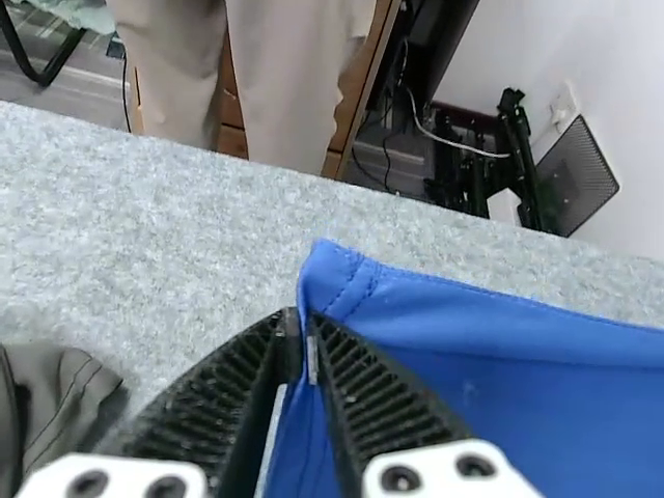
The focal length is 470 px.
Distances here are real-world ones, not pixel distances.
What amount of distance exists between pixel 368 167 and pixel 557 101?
494mm

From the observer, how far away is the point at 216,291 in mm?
278

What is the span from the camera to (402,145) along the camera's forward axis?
141.0cm

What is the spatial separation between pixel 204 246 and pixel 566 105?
109.0cm

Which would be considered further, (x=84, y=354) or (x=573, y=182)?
(x=573, y=182)

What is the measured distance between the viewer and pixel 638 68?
2.926ft

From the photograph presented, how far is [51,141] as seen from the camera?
0.336 meters

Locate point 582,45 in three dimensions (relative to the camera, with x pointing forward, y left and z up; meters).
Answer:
(1.051, -0.584, 0.438)

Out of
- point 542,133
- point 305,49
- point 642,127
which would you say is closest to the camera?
point 305,49

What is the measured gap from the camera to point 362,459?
78mm

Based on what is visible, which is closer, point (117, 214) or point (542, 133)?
point (117, 214)

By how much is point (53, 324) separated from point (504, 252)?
0.279 m

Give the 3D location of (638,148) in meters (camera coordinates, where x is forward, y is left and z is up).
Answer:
(0.890, -0.600, 0.176)

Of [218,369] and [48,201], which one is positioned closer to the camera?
[218,369]

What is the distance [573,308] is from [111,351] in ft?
0.901

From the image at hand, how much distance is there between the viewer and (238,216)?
0.315 meters

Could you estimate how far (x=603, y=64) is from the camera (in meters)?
0.986

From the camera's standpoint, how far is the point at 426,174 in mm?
1346

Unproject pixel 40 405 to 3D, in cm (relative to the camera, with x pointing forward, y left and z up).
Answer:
(21.7, 12.8, -7.5)

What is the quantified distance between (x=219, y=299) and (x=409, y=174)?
113.2 cm

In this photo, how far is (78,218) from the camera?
0.976 ft

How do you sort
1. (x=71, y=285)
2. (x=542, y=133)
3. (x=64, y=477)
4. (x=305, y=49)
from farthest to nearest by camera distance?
1. (x=542, y=133)
2. (x=305, y=49)
3. (x=71, y=285)
4. (x=64, y=477)

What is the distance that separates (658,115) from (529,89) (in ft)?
1.507
